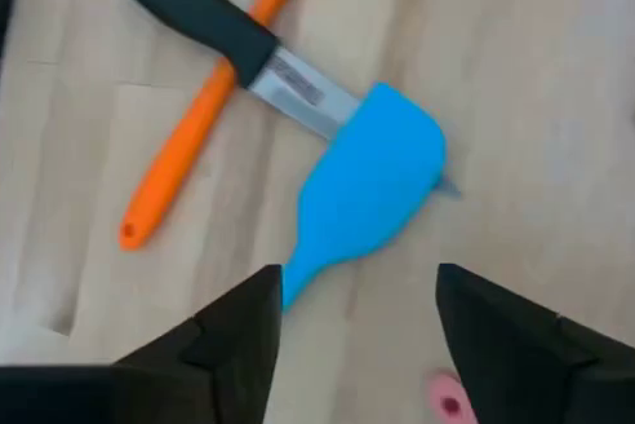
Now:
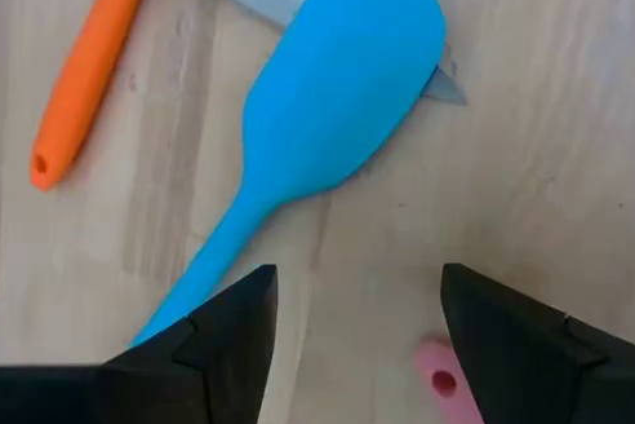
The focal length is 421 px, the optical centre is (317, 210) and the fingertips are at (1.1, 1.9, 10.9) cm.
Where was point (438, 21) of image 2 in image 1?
[439, 139]
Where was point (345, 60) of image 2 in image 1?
[377, 166]
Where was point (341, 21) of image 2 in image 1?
[374, 140]
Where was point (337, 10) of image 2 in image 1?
[372, 133]
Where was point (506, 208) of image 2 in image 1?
[493, 271]
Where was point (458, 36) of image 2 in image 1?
[455, 151]
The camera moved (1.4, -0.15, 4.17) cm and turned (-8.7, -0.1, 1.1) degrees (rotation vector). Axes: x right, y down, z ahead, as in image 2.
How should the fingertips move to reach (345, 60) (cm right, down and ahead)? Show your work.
Match in image 1: (377, 166)
Lens distortion: small
Without the rotation = (377, 166) rotated by (8.7, 0.1, -1.1) degrees = (378, 99)
Parallax in y = 99 - 60 = 39 px
Pixels from centre = 99 - 210 = -111 px
Depth = (focal length × move down - pixels from centre × move ahead) / parallax = (421 × (-0.15) - (-111) × 4.17) / 39 = (-63.15 - (-462.87)) / 39 = 399.72 / 39 = 10.2 cm
Right of the camera = (x - centre x) × depth / focal length = (345 - 317) × 10.2 / 421 = 0.7 cm
Down from the camera = (y - centre y) × depth / focal length = (60 - 210) × 10.2 / 421 = -3.6 cm
Offset = (right, down, depth) - fingertips = (0.7, -3.6, 10.2) - (1.1, 1.9, 10.9) = (-0.4, -5.5, -0.7) cm
Between the fingers? no
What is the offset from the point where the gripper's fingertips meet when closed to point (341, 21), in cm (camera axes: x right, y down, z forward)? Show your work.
Match in image 1: (374, 140)
Lens distortion: small
Without the rotation = (374, 140) rotated by (8.7, 0.1, -1.1) degrees = (375, 71)
Parallax in y = 71 - 21 = 50 px
Pixels from centre = 71 - 210 = -139 px
Depth = (focal length × move down - pixels from centre × move ahead) / parallax = (421 × (-0.15) - (-139) × 4.17) / 50 = (-63.15 - (-579.63)) / 50 = 516.48 / 50 = 10.3 cm
Right of the camera = (x - centre x) × depth / focal length = (341 - 317) × 10.3 / 421 = 0.6 cm
Down from the camera = (y - centre y) × depth / focal length = (21 - 210) × 10.3 / 421 = -4.6 cm
Offset = (right, down, depth) - fingertips = (0.6, -4.6, 10.3) - (1.1, 1.9, 10.9) = (-0.5, -6.5, -0.6) cm
Between the fingers? no
